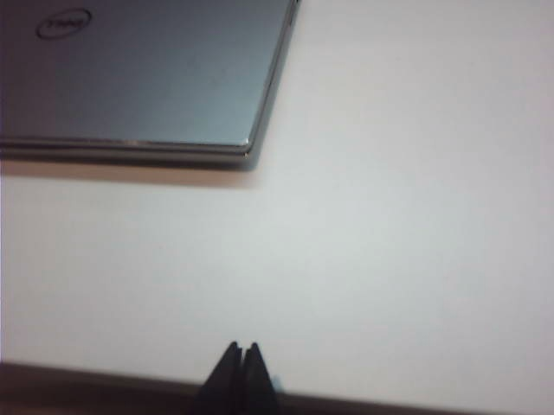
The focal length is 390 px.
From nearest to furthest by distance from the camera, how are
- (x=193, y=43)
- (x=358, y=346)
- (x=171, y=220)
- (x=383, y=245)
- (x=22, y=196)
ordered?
(x=358, y=346)
(x=383, y=245)
(x=171, y=220)
(x=22, y=196)
(x=193, y=43)

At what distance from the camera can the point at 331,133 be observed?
21.4 cm

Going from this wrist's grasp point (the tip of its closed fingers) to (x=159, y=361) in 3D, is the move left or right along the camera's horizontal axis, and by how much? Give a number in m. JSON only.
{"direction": "left", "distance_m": 0.038}

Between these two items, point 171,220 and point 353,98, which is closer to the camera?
point 171,220

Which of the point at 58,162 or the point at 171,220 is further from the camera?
the point at 58,162

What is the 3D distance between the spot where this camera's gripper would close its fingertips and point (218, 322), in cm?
6.5

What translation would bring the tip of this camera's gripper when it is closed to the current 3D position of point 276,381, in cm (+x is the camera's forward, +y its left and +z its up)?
(4.7, -0.7, -2.6)

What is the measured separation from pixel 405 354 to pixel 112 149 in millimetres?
169

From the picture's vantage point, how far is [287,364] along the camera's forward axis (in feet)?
0.478

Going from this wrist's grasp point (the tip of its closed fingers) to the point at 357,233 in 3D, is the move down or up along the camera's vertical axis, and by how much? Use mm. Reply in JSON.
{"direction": "up", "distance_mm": 25}

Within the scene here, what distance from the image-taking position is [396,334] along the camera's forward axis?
148 millimetres

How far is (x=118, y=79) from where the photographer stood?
9.21 inches

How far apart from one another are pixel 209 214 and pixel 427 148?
115 mm

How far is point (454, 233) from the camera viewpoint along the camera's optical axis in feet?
0.559

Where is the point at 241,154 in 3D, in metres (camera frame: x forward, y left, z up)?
(0.192, 0.020, 0.025)

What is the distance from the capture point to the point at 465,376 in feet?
0.449

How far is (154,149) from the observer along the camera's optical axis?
7.86 inches

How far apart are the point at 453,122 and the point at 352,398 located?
14.8cm

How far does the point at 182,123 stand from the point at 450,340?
15.8 centimetres

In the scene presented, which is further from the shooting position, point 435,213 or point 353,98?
point 353,98

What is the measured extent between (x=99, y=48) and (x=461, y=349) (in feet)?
0.869

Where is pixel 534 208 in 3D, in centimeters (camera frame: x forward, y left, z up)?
(17.3, -11.1, -0.1)

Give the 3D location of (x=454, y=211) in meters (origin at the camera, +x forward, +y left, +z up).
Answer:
(0.177, -0.077, -0.002)

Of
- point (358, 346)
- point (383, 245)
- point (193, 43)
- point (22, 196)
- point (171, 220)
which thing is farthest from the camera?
point (193, 43)

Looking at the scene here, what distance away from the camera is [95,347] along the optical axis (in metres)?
0.158

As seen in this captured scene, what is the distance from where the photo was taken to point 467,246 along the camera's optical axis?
0.544 feet

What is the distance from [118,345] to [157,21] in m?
0.213
